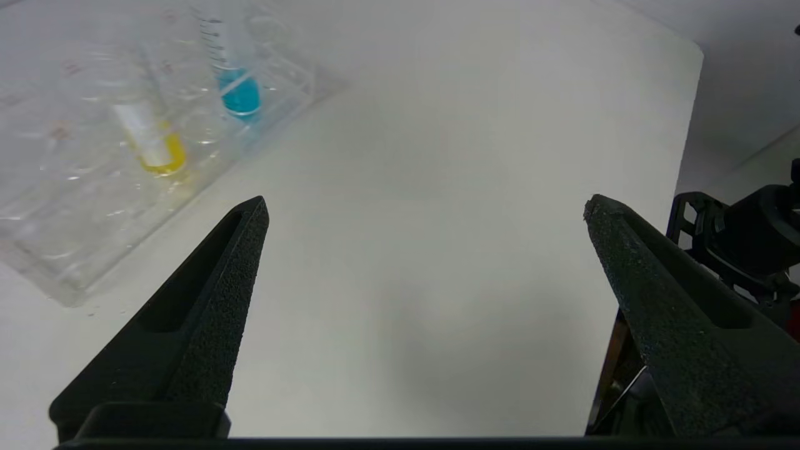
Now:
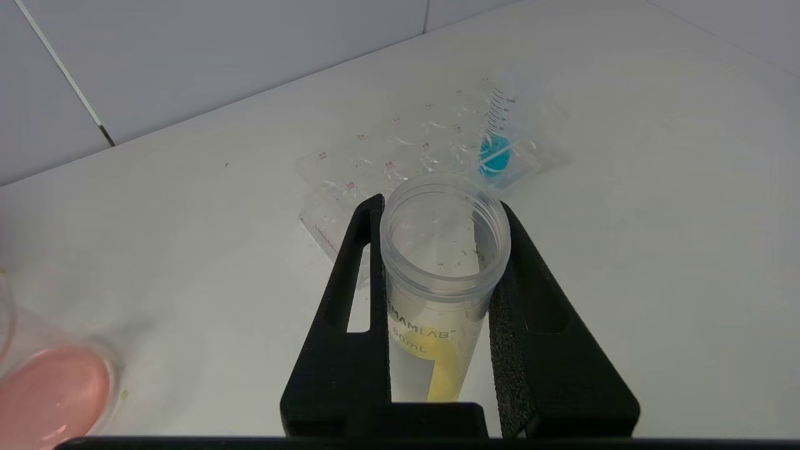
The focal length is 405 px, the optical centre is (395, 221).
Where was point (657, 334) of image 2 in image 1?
[449, 260]
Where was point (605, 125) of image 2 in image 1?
[385, 44]
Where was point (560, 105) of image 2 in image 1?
[334, 27]
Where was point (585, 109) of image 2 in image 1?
[362, 29]
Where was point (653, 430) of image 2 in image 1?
[450, 361]
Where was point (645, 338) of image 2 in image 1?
[437, 267]
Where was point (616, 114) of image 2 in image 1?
[395, 30]
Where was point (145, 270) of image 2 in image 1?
out of view
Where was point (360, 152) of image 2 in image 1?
[65, 121]
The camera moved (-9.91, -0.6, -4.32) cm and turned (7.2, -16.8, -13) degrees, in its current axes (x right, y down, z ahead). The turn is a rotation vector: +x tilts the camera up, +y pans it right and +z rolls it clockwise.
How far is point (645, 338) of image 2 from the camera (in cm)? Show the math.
Same point in image 1: (437, 267)
Lens distortion: small
Corrected for the turn = (437, 267) rotated by (-7.2, 16.8, 13) degrees = (547, 349)
Disparity in x = 547 - 645 = -98 px
Pixels from centre = 547 - 395 = 152 px
Depth = (focal length * move right - pixels from centre * move ahead) / disparity = (405 * (-9.91) - 152 * (-4.32)) / (-98) = (-4013.55 - (-656.64)) / (-98) = -3356.91 / (-98) = 34.3 cm
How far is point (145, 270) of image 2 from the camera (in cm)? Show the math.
Same point in image 1: out of view, so can't triangulate
Estimated depth ≈ 32.6 cm
